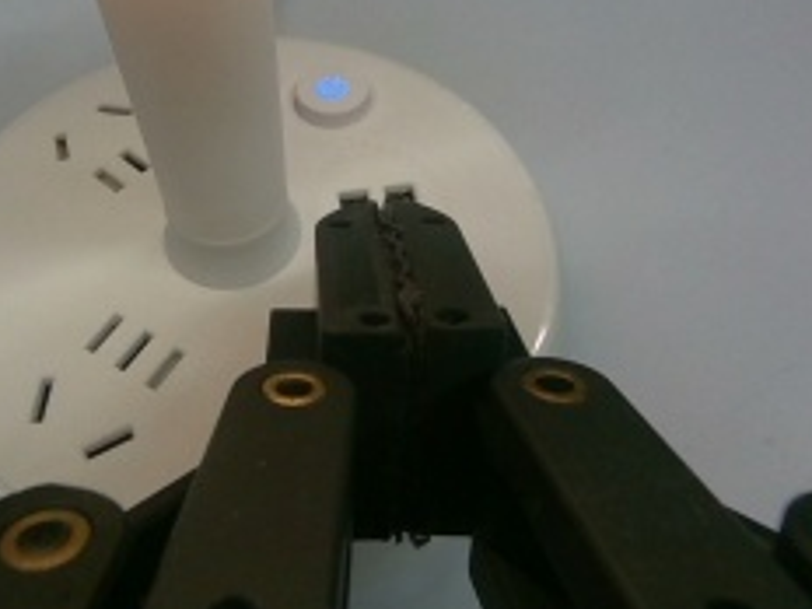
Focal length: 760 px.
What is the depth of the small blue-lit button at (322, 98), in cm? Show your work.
Real size ≈ 1.5 cm
Edges: (295, 98), (369, 98)
Size in the image = 369 - 295 = 74 px
Depth = focal length × real size / size in the image = 760 × 1.5 / 74 = 15.4 cm
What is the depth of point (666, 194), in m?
0.179
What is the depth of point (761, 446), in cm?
14.2
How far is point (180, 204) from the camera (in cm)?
12.0
